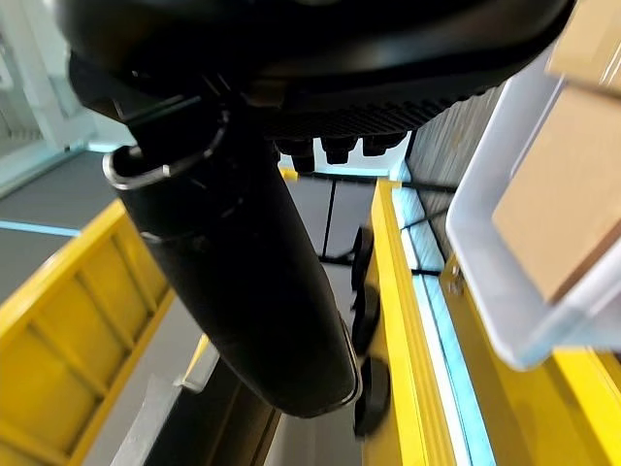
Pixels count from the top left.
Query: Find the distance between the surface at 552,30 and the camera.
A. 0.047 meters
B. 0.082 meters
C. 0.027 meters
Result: A
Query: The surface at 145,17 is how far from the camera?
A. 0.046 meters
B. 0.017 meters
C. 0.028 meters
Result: A
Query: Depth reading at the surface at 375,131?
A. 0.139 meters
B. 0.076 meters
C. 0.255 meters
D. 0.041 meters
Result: B
